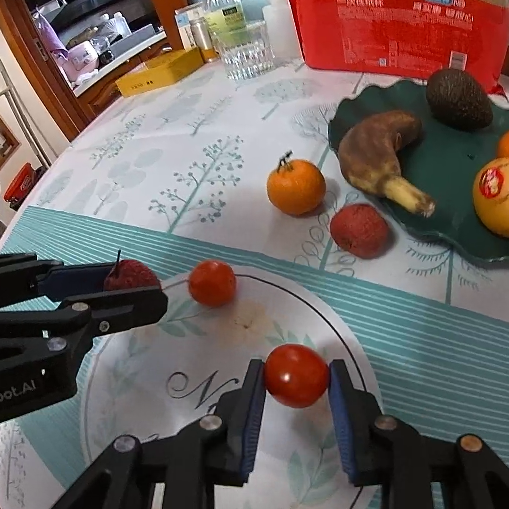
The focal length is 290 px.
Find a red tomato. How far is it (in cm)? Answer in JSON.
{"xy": [296, 375], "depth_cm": 10.7}
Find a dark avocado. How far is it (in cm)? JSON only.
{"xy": [459, 103], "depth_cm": 19.0}
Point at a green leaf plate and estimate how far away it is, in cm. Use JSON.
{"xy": [443, 162], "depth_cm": 19.9}
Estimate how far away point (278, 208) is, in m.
0.191
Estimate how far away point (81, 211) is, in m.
0.263
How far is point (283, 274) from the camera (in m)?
0.181
